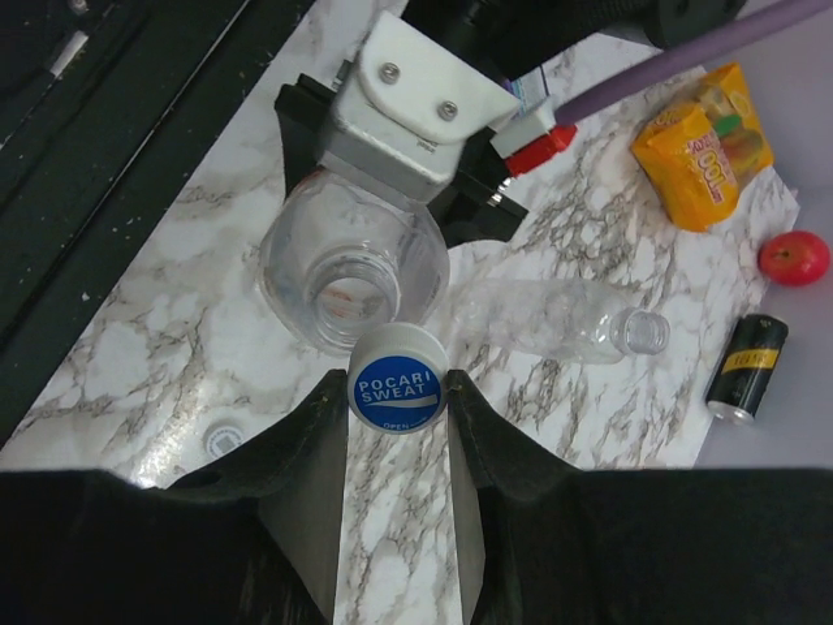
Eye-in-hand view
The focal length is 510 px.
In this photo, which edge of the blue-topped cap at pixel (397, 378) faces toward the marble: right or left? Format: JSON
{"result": "right"}

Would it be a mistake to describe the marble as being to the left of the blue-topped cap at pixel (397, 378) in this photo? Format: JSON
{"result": "yes"}

